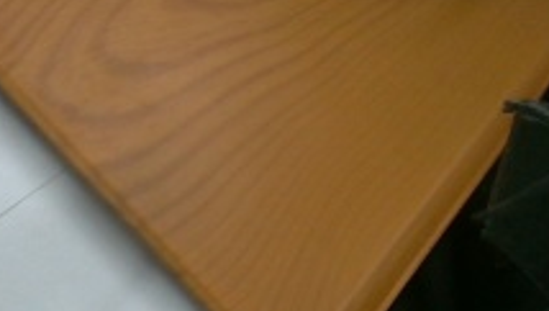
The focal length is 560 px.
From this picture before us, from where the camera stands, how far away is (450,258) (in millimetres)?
263

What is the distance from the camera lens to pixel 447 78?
29.3 cm

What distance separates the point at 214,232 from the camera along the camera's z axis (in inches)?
7.91

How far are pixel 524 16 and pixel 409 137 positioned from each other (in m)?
0.134

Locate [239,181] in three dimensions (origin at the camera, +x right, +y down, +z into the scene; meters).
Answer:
(-0.014, 0.010, 0.216)

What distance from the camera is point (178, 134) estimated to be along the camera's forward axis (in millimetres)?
215

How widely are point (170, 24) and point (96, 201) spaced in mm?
90

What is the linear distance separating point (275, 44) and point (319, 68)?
0.023 meters

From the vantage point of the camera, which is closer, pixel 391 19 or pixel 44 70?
pixel 44 70

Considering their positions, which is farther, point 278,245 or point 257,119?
point 257,119

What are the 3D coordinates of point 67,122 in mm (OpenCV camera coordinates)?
(-77, -13, 198)

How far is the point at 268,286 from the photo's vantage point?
20.0 centimetres

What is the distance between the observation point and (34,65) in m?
0.203

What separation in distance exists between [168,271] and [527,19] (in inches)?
10.34

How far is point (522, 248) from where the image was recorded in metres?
0.088

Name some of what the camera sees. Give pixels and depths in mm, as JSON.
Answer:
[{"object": "tray", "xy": [250, 52], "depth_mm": 250}]

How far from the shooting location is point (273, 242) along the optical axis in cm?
20.9

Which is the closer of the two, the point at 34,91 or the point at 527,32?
the point at 34,91
